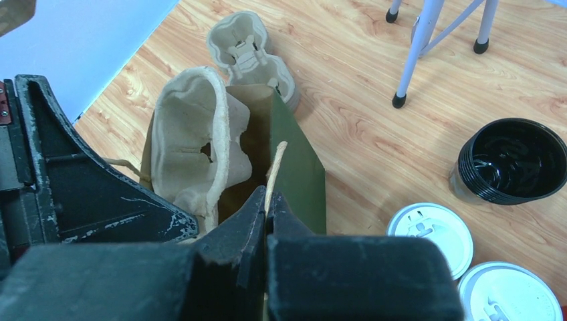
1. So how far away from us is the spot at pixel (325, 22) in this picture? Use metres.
Its depth is about 0.551 metres.
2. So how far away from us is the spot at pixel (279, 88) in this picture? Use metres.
Its depth is about 0.482 metres.
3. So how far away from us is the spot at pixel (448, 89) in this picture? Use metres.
Its depth is about 0.459 metres.
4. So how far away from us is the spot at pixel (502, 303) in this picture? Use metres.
Its depth is about 0.286 metres.
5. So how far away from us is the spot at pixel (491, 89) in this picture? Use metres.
Its depth is about 0.443 metres.
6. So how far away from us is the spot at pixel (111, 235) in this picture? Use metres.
Its depth is about 0.152 metres.
